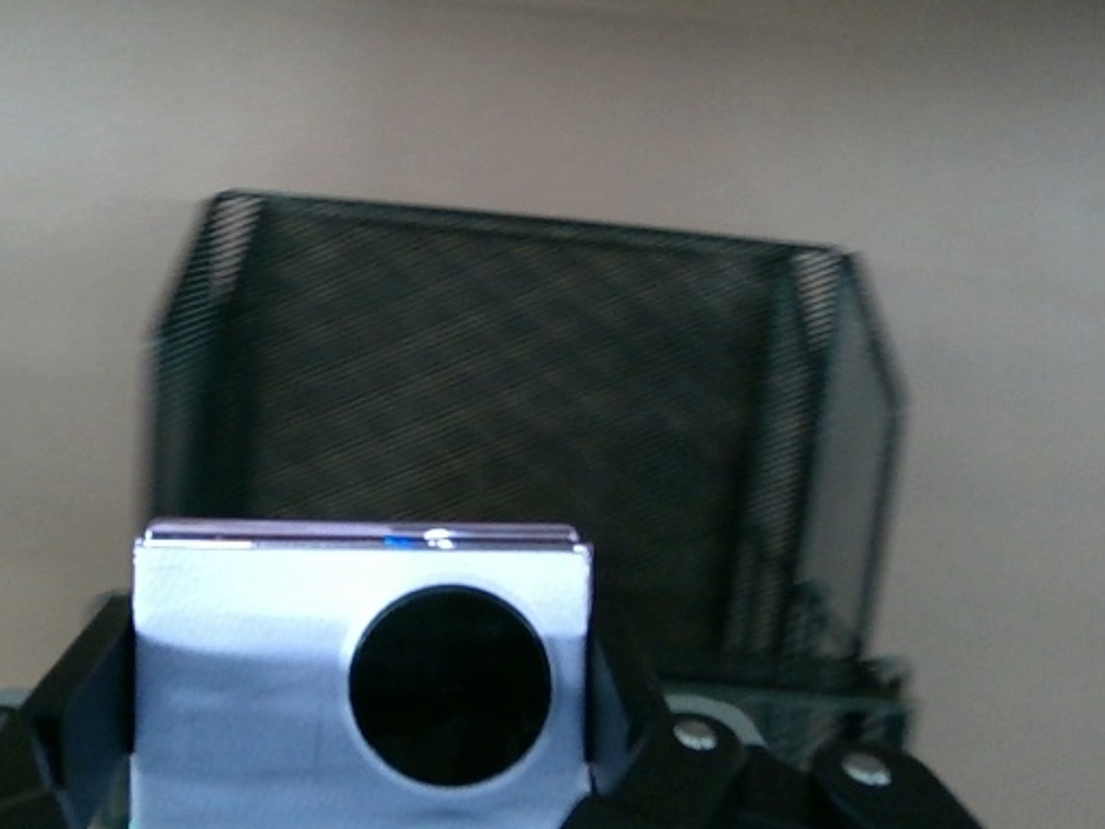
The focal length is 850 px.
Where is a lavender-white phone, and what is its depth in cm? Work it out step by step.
Position in the image: (362, 679)
Endpoints: (138, 682), (584, 682)
Apparent size = 584 - 138 = 446 px
Real size ≈ 7.2 cm
Distance from the camera = focal length · real size / apparent size = 850 · 7.2 / 446 = 13.7 cm
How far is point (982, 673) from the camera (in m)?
0.409
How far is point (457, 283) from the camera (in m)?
0.386
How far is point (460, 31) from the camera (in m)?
0.377
